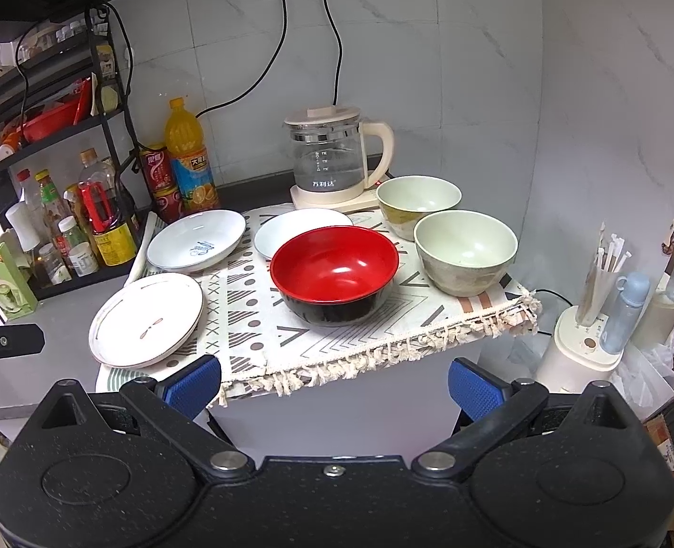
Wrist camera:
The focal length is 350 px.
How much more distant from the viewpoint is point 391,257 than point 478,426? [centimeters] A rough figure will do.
37
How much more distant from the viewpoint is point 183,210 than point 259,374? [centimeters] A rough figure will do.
30
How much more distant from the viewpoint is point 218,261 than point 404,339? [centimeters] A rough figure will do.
13
